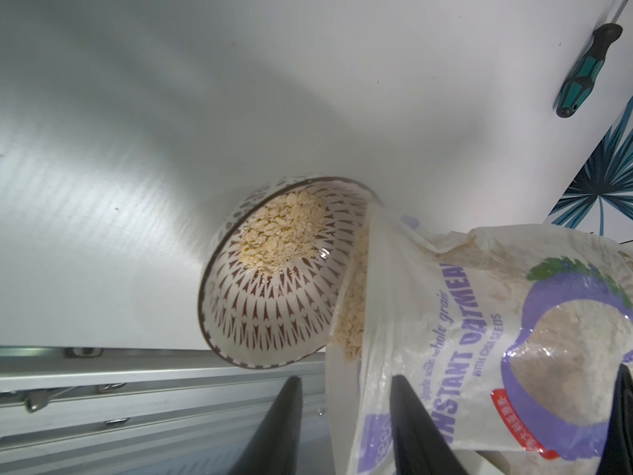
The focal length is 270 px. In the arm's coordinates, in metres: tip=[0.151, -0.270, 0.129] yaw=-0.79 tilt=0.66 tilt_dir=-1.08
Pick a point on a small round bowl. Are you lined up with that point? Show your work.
Small round bowl: pixel (264, 316)
Where the gripper would land if lowered straight down: (245, 241)
Gap right in the picture ≈ -0.004 m
Gap up in the picture ≈ -0.047 m
Picture right, in the arm's axes = (cos(yaw), sin(yaw)) = (cos(-0.79), sin(-0.79)) = (0.704, -0.710)
Picture up, in the arm's axes = (-sin(yaw), cos(yaw)) = (0.710, 0.704)
Move = gap right * picture right + gap up * picture up = -0.004 * (0.704, -0.710) + (-0.047) * (0.710, 0.704) = (-0.036, -0.030) m
Goal = tip + move = (0.151, -0.270) + (-0.036, -0.030) = (0.115, -0.300) m
Distance to move = sqrt((-0.036)^2 + (-0.030)^2) = 0.047 m
Lined up (within 0.02 m)? 0.047 >= 0.02, so no
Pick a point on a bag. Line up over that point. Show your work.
Bag: pixel (509, 316)
Where the gripper would land if lowered straight down: (245, 241)
Gap right in the picture ≈ 0.076 m
Gap up in the picture ≈ -0.002 m
Picture right, in the arm's axes = (cos(yaw), sin(yaw)) = (cos(-0.79), sin(-0.79)) = (0.704, -0.710)
Picture up, in the arm's axes = (-sin(yaw), cos(yaw)) = (0.710, 0.704)
Move = gap right * picture right + gap up * picture up = 0.076 * (0.704, -0.710) + (-0.002) * (0.710, 0.704) = (0.052, -0.055) m
Goal = tip + move = (0.151, -0.270) + (0.052, -0.055) = (0.203, -0.325) m
Distance to move = sqrt(0.052^2 + (-0.055)^2) = 0.076 m
Lined up to begin with (within 0.02 m)? 0.076 >= 0.02, so no
